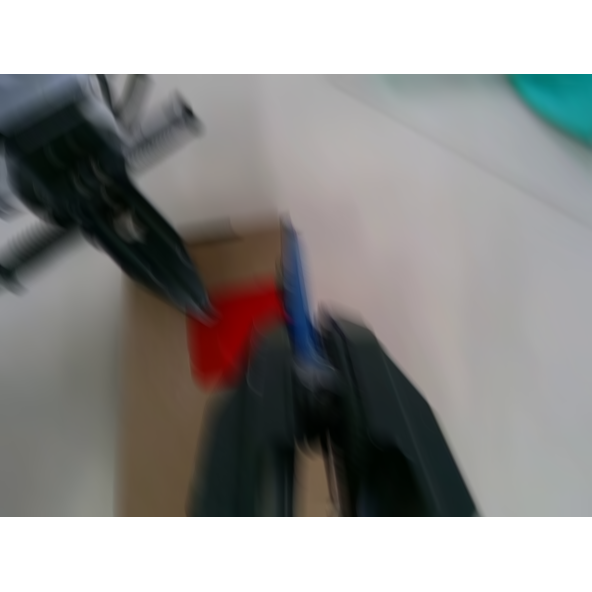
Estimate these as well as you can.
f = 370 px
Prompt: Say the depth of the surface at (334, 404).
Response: 7 cm or so.

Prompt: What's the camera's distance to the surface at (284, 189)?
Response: It's roughly 28 cm from the lens.

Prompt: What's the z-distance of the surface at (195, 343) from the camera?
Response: It's 18 cm away.

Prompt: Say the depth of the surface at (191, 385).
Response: About 17 cm.

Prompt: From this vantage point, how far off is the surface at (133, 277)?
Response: Its depth is about 17 cm.

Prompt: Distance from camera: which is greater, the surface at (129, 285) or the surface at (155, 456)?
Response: I think the surface at (129, 285).

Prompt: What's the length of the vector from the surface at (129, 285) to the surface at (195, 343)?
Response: Estimated: 5 cm.

